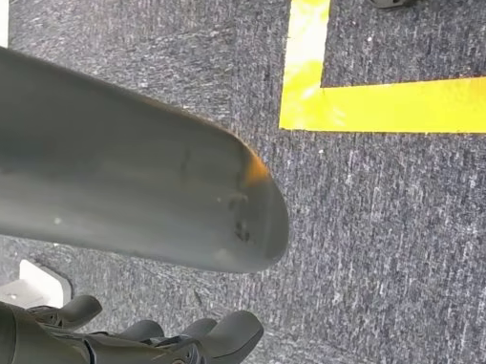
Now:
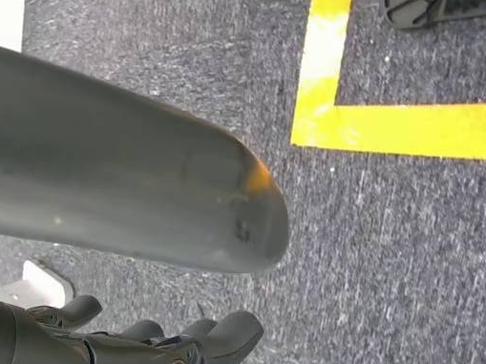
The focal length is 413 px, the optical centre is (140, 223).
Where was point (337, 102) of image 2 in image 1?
[323, 84]
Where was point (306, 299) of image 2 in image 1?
[300, 281]
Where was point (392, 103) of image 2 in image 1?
[377, 82]
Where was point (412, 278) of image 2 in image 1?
[404, 253]
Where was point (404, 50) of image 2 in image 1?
[386, 29]
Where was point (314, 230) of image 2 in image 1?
[306, 212]
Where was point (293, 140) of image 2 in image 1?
[281, 125]
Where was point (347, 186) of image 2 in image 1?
[336, 167]
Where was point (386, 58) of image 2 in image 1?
[369, 38]
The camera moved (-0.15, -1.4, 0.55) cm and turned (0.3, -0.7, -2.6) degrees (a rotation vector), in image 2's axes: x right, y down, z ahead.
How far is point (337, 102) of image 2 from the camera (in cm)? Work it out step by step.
In image 1: (323, 84)
Lens distortion: small
With the camera's turn undone = (323, 84) rotated by (-0.3, 0.7, 2.6) degrees = (335, 94)
Parallax in y = 94 - 102 = -8 px, too small to triangulate
Depth by eye ≈ 67.5 cm
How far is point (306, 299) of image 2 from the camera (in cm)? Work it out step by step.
In image 1: (300, 281)
Lens distortion: small
With the camera's turn undone = (300, 281) rotated by (-0.3, 0.7, 2.6) degrees = (303, 291)
Parallax in y = 291 - 299 = -8 px, too small to triangulate
Depth by eye ≈ 73.8 cm
